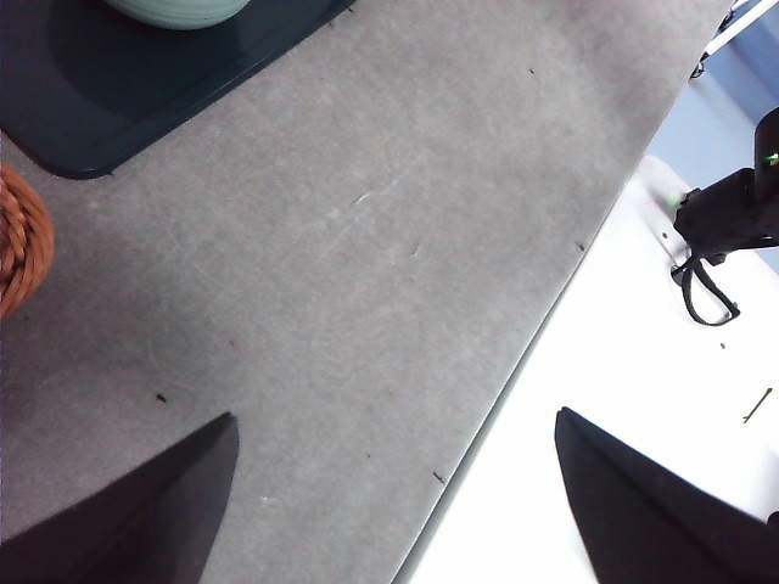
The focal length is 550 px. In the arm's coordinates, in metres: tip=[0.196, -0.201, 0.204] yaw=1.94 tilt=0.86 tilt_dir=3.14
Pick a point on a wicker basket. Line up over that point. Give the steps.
Wicker basket: pixel (26, 219)
Where the gripper would land: (263, 492)
Offset right in the image ~ -0.112 m
Offset up in the image ~ 0.094 m
Image right, in the arm's axes = (cos(yaw), sin(yaw)) = (cos(1.94), sin(1.94)) = (-0.361, 0.933)
Image up, in the arm's axes = (-sin(yaw), cos(yaw)) = (-0.933, -0.361)
Move = offset right * image right + offset up * image up = -0.112 * (-0.361, 0.933) + 0.094 * (-0.933, -0.361) = (-0.047, -0.138) m
Goal = tip + move = (0.196, -0.201) + (-0.047, -0.138) = (0.149, -0.339) m
Distance to move = sqrt((-0.047)**2 + (-0.138)**2) = 0.146 m
Lined up to begin with (within 0.02 m)? 0.146 >= 0.02, so no
